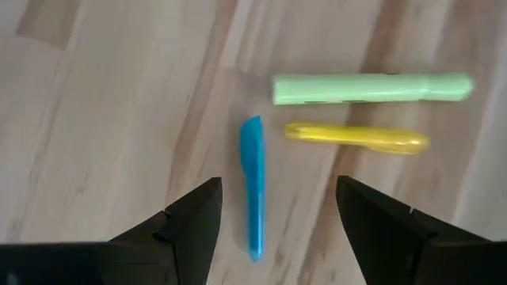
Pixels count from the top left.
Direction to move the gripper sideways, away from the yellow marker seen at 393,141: left.
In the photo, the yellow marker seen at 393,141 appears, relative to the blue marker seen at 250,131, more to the right.
